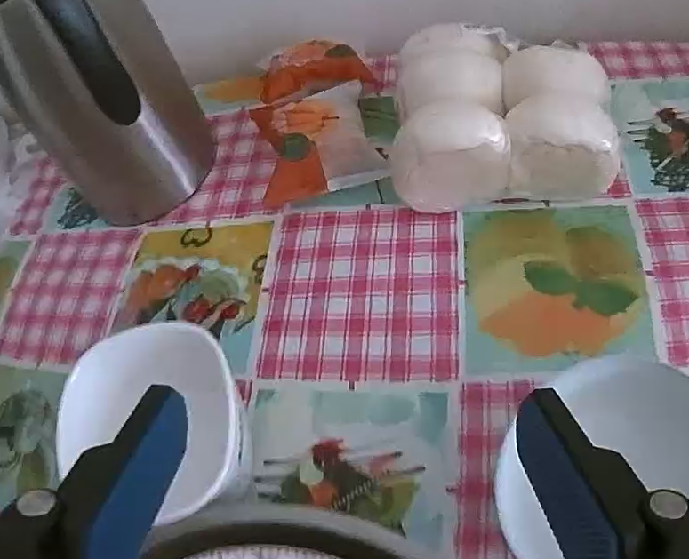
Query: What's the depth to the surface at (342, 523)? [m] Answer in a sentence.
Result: The distance between the lens and the surface at (342, 523) is 0.222 m.
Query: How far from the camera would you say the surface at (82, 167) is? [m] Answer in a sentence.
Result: As far as I can tell, the surface at (82, 167) is 0.374 m from the camera.
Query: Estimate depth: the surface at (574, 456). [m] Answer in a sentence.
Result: The picture puts the surface at (574, 456) at a depth of 0.087 m.
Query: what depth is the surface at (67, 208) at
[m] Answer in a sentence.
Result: The camera depth at the surface at (67, 208) is 0.457 m.
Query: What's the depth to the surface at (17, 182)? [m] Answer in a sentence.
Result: From where the picture was taken, the surface at (17, 182) is about 0.503 m away.
